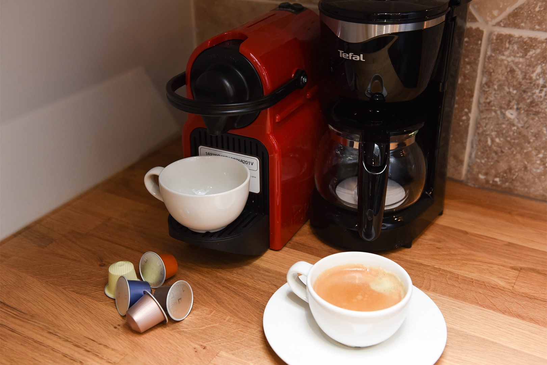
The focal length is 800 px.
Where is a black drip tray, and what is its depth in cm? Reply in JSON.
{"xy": [231, 236], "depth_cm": 75.7}
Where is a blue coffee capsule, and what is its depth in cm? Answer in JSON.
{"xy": [129, 293], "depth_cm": 71.1}
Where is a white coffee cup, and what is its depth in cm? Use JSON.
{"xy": [349, 318], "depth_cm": 64.2}
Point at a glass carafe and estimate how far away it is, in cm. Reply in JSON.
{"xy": [346, 170], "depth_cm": 82.4}
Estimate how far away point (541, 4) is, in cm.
81.5
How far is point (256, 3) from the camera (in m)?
0.976
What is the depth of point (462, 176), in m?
0.941
